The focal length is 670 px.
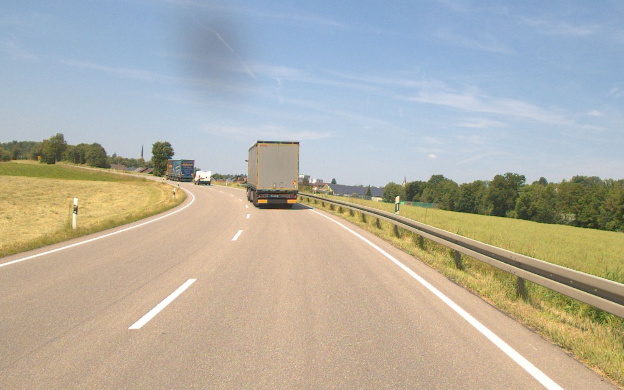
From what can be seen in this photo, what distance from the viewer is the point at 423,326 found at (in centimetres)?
747

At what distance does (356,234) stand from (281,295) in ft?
40.9

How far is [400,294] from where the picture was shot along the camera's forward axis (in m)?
9.72

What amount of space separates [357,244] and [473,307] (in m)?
9.50

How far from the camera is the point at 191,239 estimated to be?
63.2 ft

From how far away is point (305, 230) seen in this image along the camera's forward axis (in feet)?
76.8

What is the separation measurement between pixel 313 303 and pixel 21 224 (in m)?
29.9

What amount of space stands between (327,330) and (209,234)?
14187 millimetres

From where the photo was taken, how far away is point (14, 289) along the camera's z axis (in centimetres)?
1008

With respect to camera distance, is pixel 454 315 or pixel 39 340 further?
pixel 454 315

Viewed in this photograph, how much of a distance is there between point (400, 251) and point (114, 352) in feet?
34.5

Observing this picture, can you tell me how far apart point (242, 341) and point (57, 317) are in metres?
2.58

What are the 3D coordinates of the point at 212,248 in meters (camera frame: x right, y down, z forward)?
(-2.45, 1.25, 16.83)

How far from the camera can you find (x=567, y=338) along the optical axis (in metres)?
6.77

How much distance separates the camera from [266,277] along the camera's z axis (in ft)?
37.5

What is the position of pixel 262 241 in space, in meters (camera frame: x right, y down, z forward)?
(-1.38, 1.23, 18.93)

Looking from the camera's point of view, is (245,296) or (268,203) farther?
(268,203)

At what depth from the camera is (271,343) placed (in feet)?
21.8

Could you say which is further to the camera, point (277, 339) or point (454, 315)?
point (454, 315)

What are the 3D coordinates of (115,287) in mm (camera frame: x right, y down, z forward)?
(-2940, 1319, 10224)

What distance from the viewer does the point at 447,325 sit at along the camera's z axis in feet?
24.5

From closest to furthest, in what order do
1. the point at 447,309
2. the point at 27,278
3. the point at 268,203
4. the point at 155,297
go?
1. the point at 447,309
2. the point at 155,297
3. the point at 27,278
4. the point at 268,203

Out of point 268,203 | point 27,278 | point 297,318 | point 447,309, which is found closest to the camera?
point 297,318
